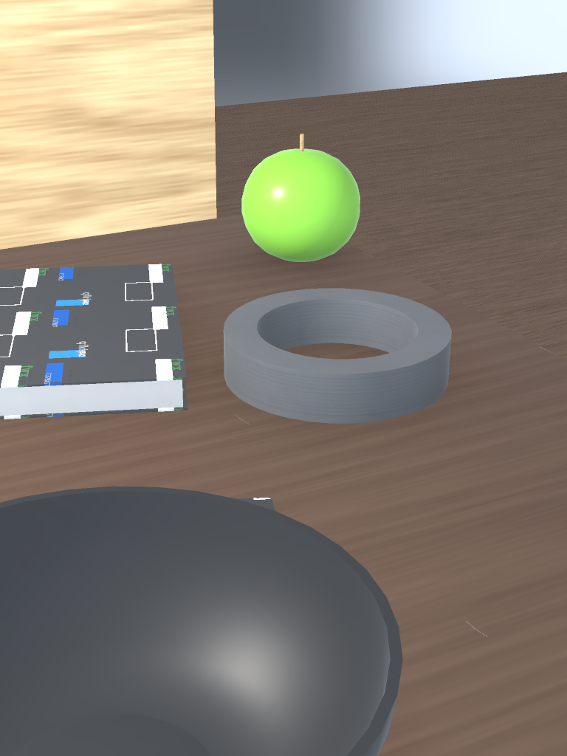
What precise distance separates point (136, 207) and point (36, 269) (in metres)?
0.278

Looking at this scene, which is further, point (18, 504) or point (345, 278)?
point (345, 278)

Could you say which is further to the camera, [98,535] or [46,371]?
[46,371]

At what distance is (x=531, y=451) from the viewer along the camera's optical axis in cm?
49.2

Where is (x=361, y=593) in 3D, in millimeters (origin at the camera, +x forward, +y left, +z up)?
(313, -21, -58)

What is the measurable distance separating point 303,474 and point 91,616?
14.0 centimetres

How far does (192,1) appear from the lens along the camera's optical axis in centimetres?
87.5

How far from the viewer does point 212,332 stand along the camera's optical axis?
609 mm

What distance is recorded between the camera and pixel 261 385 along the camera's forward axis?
1.710 ft

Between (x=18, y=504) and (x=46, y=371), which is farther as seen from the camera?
(x=46, y=371)

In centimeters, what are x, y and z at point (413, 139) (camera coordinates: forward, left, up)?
(470.8, -52.0, 95.6)

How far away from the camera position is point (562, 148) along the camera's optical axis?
181.06 inches

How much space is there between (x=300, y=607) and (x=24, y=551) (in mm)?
85

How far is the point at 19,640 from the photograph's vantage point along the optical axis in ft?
1.134

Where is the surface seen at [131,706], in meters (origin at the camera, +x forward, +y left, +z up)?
(0.338, 0.044, -0.095)

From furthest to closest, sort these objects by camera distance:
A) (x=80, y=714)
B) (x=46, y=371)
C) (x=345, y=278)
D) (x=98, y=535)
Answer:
1. (x=345, y=278)
2. (x=46, y=371)
3. (x=98, y=535)
4. (x=80, y=714)

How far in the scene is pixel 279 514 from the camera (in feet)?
1.125

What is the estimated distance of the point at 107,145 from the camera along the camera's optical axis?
885 mm

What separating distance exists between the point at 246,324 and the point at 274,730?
0.264 metres

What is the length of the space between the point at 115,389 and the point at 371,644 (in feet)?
0.797

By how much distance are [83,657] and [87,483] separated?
124 millimetres

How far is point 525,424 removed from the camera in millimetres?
515

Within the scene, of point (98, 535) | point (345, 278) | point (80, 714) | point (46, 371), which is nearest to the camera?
point (80, 714)
